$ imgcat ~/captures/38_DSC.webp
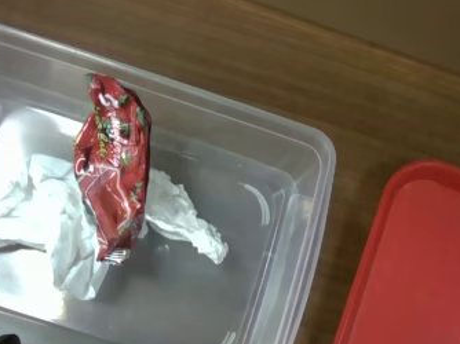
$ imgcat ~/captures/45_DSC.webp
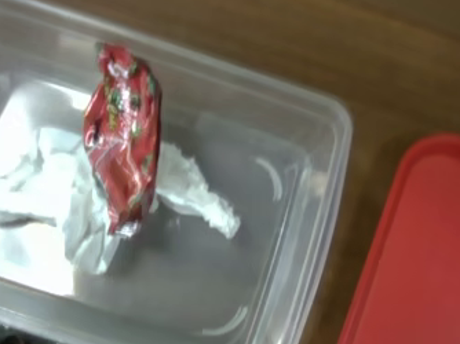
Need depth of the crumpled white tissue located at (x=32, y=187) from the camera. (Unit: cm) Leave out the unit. 32.6
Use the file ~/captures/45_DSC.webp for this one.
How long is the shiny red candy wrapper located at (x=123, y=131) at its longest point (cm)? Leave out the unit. 12.4
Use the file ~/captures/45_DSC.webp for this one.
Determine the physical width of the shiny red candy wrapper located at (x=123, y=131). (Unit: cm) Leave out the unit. 5.3
